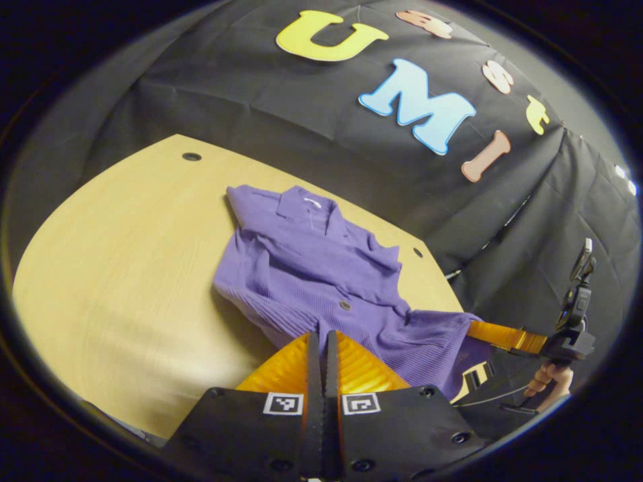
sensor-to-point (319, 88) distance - 549 millimetres.
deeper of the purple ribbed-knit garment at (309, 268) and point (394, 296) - Point (394, 296).
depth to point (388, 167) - 753 millimetres.
